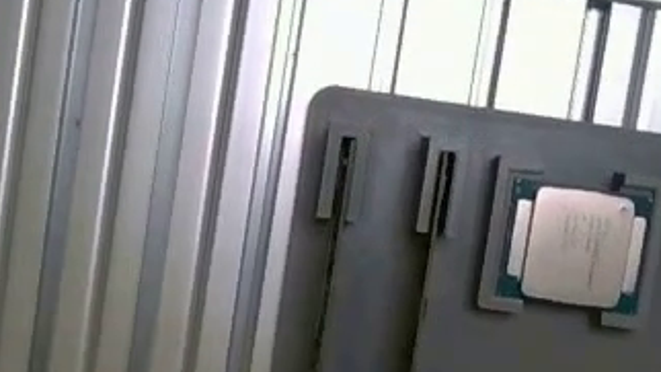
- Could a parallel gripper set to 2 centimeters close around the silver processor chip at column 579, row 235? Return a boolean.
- false
